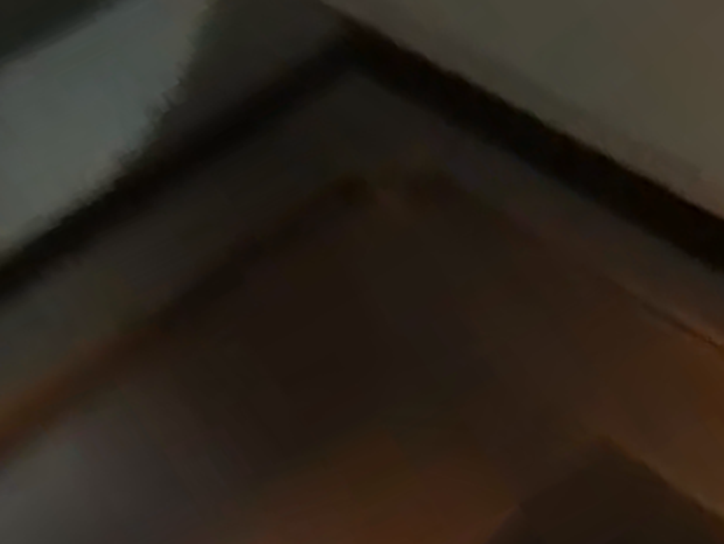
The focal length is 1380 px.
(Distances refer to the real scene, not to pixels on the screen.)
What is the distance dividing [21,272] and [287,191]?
0.19 metres

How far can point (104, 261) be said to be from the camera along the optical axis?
36.12 inches

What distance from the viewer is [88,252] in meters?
0.91

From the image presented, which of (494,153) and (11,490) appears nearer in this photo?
(11,490)

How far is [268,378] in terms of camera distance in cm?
91.4

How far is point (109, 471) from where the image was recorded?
0.86 metres

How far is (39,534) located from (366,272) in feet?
0.93

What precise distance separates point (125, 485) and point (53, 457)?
4.8cm

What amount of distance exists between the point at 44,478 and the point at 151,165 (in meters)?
0.25

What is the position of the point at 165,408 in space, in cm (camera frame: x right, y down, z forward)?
(-12.8, 8.9, 89.0)

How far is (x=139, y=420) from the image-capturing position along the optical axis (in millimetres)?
887

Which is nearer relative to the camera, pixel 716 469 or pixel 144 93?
pixel 716 469

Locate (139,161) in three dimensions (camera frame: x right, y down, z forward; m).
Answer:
(-0.160, -0.079, 0.986)

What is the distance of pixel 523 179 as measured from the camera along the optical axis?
0.97 metres

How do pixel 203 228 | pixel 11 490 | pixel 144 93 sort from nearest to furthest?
pixel 11 490 < pixel 203 228 < pixel 144 93

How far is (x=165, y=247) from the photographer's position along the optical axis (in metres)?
0.93

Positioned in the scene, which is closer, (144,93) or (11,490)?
(11,490)

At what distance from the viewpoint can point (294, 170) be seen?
967mm

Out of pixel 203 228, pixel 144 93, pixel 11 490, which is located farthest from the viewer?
pixel 144 93

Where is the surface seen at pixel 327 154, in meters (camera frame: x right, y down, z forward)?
(-0.024, -0.082, 0.970)

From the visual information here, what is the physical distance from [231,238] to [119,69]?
0.607 ft

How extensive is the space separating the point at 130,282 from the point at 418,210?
0.21 meters

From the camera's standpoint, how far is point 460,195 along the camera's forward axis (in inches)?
38.52
